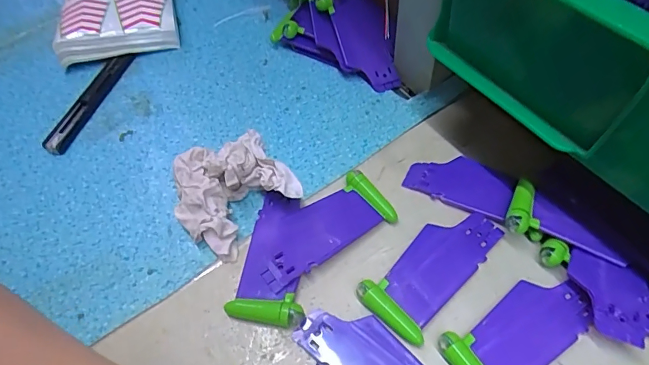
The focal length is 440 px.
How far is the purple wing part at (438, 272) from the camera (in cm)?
25.7
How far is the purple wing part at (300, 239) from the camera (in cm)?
27.2
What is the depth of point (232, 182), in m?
0.26
